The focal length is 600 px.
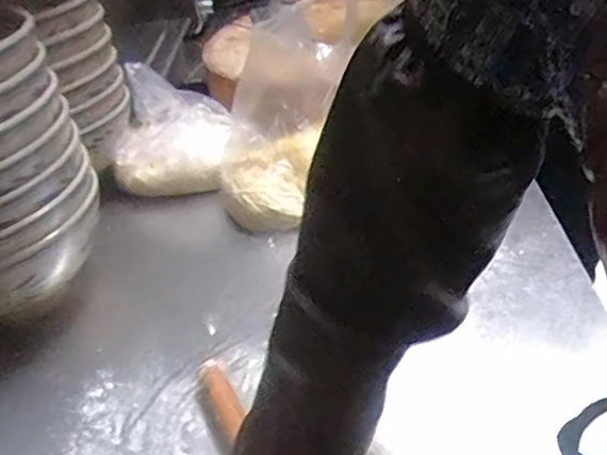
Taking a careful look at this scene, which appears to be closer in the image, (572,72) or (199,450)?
(572,72)

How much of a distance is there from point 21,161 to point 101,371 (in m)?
0.226

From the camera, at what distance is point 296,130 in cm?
80.7

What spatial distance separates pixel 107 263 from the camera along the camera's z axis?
77.9 centimetres

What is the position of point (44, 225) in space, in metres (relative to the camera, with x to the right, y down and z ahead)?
(-0.259, -0.002, 0.604)

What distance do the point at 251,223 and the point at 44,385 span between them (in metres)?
0.316

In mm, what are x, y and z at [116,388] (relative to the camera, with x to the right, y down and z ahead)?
(-189, 163, 605)

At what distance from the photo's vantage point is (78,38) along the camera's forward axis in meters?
0.777

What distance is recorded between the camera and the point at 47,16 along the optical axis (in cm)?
73.1

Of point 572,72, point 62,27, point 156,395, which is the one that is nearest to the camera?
point 572,72

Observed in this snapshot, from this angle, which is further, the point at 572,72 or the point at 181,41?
the point at 181,41

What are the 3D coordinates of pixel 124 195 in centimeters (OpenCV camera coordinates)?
(-25.5, -4.5, 85.9)

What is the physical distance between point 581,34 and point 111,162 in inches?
29.94

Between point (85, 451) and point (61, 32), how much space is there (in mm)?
495

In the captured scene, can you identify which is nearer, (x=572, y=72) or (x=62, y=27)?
(x=572, y=72)

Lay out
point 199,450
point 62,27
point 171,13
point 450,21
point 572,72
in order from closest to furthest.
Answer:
point 572,72 → point 450,21 → point 199,450 → point 62,27 → point 171,13

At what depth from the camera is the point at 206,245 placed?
2.674ft

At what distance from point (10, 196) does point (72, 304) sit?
188 millimetres

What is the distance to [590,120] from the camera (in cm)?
22.2

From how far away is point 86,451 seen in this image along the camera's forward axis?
21.61 inches

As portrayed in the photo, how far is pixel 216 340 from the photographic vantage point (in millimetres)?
643

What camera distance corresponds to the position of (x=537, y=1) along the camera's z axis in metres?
0.220
